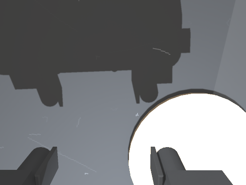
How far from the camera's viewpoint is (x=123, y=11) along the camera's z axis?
0.479 ft

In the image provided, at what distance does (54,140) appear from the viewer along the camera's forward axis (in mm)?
157

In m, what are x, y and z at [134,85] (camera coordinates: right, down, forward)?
(0.008, -0.004, 0.153)

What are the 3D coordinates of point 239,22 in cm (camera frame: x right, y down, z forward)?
(7.5, -4.5, 15.0)

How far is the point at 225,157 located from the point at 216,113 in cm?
3.1

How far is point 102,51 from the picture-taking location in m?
0.149

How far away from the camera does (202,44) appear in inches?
5.95

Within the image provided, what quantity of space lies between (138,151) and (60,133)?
2.12 inches

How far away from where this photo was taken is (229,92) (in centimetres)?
15.7

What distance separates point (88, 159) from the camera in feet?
0.524

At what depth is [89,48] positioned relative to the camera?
0.487 ft

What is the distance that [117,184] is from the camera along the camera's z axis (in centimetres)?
16.3

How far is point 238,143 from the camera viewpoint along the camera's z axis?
0.158 m

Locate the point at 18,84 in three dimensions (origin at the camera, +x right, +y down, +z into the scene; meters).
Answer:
(-0.068, -0.005, 0.150)
